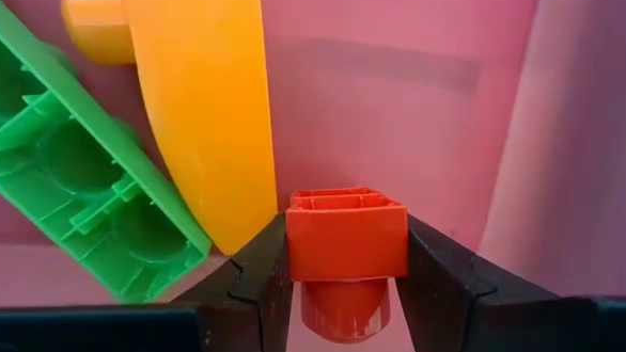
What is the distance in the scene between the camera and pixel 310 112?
146 millimetres

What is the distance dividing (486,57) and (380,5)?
0.053 m

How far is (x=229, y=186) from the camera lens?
0.348 ft

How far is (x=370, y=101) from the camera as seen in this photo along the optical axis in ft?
0.486

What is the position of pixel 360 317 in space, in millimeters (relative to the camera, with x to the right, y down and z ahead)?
(12, 37, 90)

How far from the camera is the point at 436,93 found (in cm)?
15.1

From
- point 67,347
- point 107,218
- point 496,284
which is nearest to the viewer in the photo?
point 67,347

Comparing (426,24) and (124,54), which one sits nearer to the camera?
(124,54)

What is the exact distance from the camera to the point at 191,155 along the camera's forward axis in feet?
0.336

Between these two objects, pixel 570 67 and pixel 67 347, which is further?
pixel 570 67

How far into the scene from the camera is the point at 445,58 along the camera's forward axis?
149 mm

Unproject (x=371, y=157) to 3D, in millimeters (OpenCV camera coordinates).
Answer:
(26, -8, 153)

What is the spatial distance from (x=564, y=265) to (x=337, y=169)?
10.8 cm

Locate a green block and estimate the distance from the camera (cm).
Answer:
(72, 192), 11.4 cm

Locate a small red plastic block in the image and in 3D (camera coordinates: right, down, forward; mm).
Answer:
[347, 237], at (9, 15, 86)

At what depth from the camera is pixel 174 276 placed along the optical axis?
11.4 cm

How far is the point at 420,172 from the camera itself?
158mm

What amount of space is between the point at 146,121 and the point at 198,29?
5.9 cm

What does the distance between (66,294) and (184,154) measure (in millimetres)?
99
